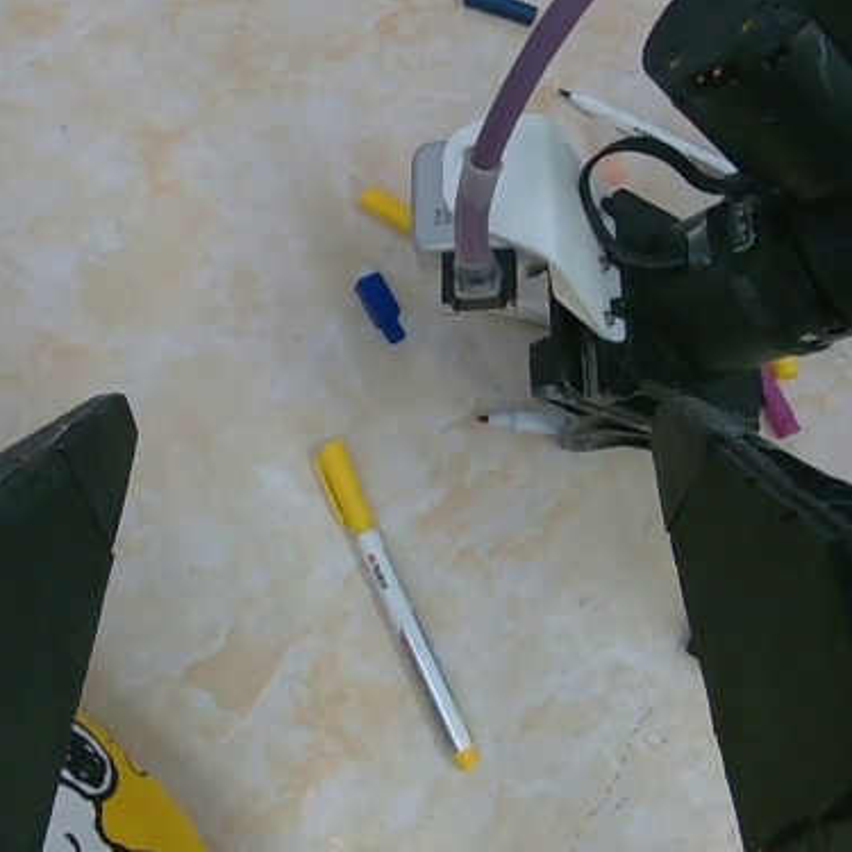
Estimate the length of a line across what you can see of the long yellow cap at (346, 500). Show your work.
Physical span ≈ 4.0 cm
Edges: (325, 443), (359, 533)
Apparent span = √((359 - 325)² + (533 - 443)²) = 96 px
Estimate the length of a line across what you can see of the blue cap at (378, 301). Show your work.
Physical span ≈ 3.4 cm
Edges: (364, 275), (399, 339)
Apparent span = √((399 - 364)² + (339 - 275)²) = 73 px
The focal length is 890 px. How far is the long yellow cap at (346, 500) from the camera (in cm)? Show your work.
Depth = focal length × physical span / apparent span = 890 × 4.0 / 96 = 37.1 cm
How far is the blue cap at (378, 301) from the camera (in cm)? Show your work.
Depth = focal length × physical span / apparent span = 890 × 3.4 / 73 = 41.5 cm
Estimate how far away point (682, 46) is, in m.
0.225
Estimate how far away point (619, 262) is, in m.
0.298
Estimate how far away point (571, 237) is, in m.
0.275
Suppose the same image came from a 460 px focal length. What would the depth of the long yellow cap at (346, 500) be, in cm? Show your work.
Depth = focal length × physical span / apparent span = 460 × 4.0 / 96 = 19.2 cm
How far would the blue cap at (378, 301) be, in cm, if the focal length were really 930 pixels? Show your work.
Depth = focal length × physical span / apparent span = 930 × 3.4 / 73 = 43.3 cm
